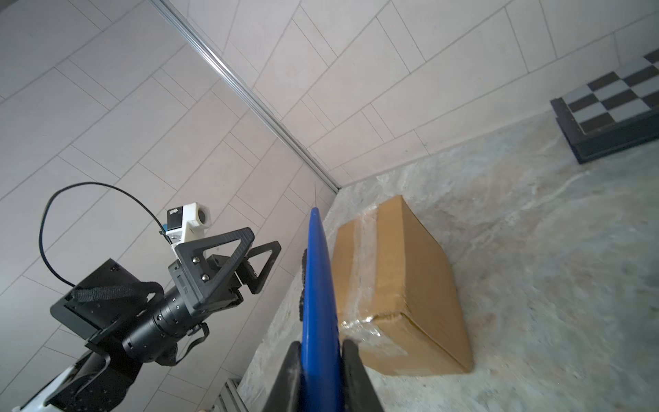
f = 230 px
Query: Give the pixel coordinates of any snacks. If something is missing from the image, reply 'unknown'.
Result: unknown
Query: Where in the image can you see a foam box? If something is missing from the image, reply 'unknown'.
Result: unknown
Query: From where the camera sits, does the surface at (229, 94) lie nearer than the box at pixel (402, 285)? (yes/no)
If something is missing from the image, reply 'unknown'.
Result: no
